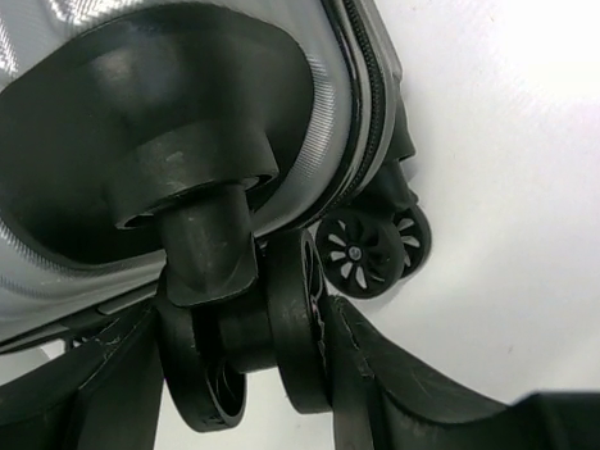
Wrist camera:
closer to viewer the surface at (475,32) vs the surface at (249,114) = the surface at (249,114)
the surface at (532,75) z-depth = 26.3 cm
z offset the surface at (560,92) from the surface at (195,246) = 15.1 cm
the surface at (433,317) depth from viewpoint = 29.9 cm
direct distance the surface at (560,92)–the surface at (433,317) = 13.6 cm
